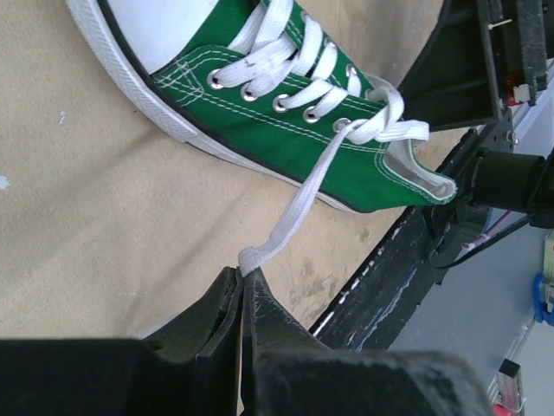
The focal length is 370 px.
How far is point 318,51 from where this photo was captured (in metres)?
0.176

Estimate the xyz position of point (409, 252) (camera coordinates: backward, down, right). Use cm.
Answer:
(-39.0, 4.6, 13.6)

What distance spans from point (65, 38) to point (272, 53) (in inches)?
3.51

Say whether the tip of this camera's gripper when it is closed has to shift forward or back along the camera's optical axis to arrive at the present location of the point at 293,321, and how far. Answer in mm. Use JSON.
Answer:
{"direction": "back", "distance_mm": 58}

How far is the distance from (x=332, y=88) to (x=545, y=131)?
22.03 inches

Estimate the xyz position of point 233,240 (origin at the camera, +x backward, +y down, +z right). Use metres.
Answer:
(-0.240, 0.021, -0.028)

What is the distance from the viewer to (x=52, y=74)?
0.510ft

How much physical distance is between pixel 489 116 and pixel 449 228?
0.217m

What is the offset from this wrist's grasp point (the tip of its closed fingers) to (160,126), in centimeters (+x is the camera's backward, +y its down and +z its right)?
(-3.0, -6.5, -4.3)

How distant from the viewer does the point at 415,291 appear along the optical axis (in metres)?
0.408

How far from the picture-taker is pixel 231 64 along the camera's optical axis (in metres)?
0.161

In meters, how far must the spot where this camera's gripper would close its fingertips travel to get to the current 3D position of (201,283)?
0.092

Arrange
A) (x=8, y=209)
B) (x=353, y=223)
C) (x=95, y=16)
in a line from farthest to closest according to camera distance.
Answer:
(x=353, y=223) > (x=8, y=209) > (x=95, y=16)

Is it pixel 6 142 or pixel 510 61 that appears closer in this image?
pixel 6 142

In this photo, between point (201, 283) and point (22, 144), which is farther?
point (201, 283)

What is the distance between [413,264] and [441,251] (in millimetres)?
47

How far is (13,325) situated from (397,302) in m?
0.336

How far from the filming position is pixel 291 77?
0.566ft

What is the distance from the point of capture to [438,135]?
386 millimetres

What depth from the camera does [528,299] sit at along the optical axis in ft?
2.386

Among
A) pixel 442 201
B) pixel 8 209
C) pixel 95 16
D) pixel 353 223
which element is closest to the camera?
pixel 95 16

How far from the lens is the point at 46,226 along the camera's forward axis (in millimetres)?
166

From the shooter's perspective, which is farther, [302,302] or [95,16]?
[302,302]

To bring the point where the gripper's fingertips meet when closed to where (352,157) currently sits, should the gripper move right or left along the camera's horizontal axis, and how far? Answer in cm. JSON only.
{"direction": "right", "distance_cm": 5.7}

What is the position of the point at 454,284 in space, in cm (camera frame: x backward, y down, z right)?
(-47.6, 9.7, 22.4)

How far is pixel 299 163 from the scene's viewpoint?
209 millimetres

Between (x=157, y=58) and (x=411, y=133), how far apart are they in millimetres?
141
